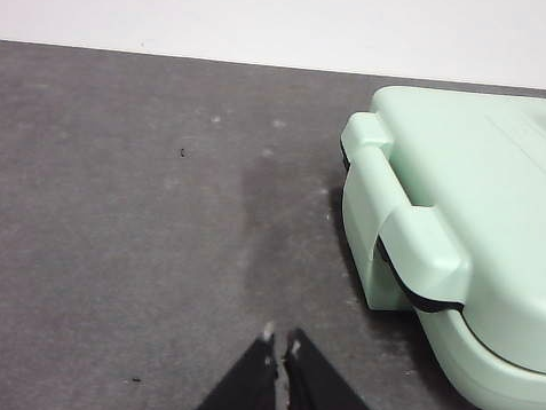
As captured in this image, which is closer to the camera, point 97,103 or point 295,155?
point 295,155

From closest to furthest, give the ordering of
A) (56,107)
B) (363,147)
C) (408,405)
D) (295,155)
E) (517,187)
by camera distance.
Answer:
(408,405)
(517,187)
(363,147)
(295,155)
(56,107)

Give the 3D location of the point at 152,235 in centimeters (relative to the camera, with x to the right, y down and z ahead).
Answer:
(-8.1, 2.0, 35.0)

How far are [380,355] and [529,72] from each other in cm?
60.9

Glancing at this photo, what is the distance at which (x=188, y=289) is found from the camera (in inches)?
12.09

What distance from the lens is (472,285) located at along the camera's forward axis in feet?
0.728

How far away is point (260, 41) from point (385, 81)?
0.174 meters

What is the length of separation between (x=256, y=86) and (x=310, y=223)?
29.6cm

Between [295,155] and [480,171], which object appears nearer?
[480,171]

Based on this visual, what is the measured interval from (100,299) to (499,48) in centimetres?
64.2

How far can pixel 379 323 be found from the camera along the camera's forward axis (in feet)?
0.981

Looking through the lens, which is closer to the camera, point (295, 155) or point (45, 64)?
point (295, 155)

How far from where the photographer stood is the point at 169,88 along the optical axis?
59.0 centimetres

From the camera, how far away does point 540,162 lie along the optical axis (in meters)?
0.301

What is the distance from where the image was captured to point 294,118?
1.819 feet

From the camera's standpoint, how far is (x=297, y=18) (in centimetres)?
67.9

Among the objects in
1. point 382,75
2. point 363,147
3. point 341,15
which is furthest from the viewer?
point 382,75

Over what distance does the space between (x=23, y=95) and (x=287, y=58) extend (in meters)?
0.333

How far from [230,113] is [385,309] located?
0.310 m

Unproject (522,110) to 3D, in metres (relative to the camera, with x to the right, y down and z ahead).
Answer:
(0.179, -0.068, 0.375)

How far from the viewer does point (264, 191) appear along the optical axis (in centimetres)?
41.6

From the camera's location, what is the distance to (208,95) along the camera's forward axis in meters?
0.585

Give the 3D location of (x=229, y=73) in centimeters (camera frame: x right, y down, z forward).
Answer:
(-5.4, -16.4, 65.7)
